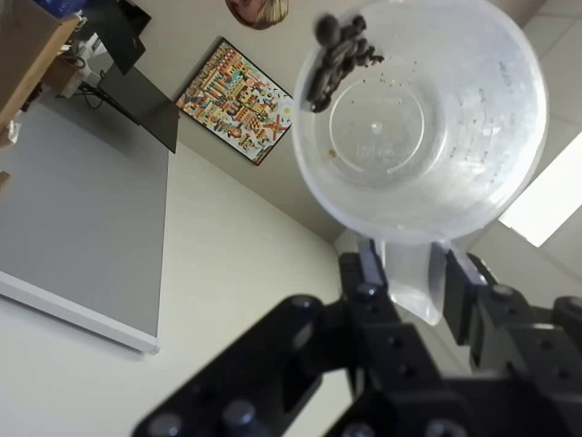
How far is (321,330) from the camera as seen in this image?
0.117 meters

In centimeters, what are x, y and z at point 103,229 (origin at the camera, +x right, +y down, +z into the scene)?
(-61.2, 3.7, 151.1)

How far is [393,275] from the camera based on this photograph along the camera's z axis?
0.529 feet

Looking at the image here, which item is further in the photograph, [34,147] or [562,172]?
[562,172]

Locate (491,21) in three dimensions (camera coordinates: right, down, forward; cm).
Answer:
(6.3, -6.2, 13.5)

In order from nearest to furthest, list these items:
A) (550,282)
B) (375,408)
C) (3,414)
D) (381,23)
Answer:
(375,408) → (381,23) → (3,414) → (550,282)

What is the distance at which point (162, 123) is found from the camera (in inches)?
101.47

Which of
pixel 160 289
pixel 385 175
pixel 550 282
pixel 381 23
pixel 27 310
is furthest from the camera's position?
pixel 550 282

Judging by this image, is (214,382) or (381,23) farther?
(381,23)

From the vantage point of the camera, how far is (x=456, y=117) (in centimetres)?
16.8

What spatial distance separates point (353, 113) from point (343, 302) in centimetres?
8.2

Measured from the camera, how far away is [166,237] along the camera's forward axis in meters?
1.820

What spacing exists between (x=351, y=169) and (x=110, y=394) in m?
1.021

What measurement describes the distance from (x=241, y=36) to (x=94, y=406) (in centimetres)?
276.8

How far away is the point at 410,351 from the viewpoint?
3.68 inches

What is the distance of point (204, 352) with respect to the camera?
54.37 inches

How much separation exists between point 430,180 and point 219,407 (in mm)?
125

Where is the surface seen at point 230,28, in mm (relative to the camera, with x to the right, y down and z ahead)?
(-419, -1325, 3140)

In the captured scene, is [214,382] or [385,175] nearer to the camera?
[214,382]

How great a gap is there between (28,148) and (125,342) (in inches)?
33.24

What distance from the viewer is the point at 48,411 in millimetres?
887

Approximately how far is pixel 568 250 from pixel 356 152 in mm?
2388

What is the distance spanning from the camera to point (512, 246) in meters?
2.443
